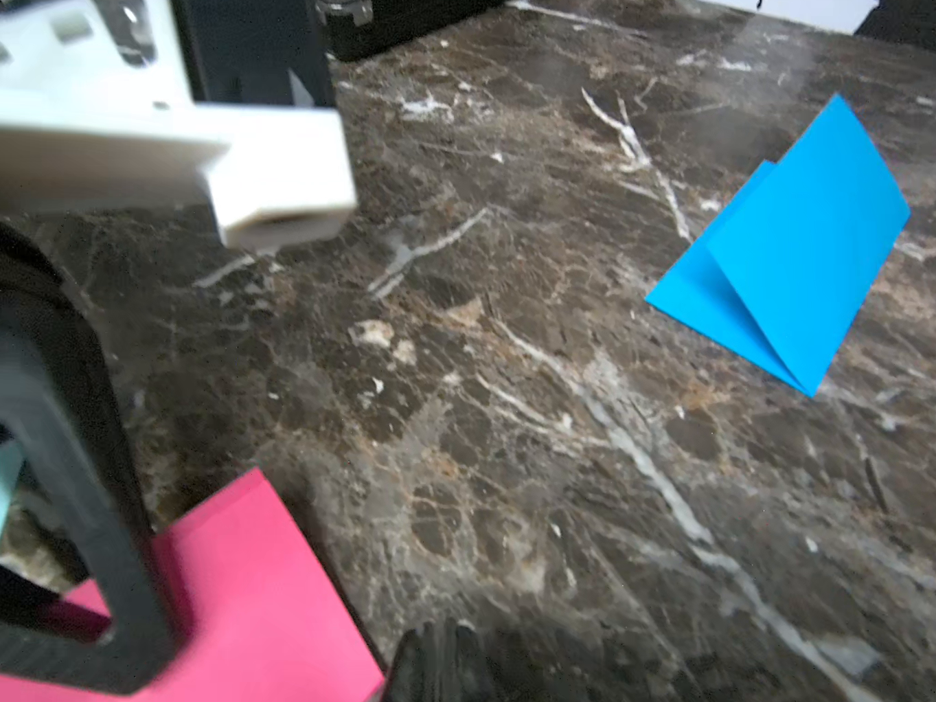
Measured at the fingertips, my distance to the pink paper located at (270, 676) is 4.1 cm.
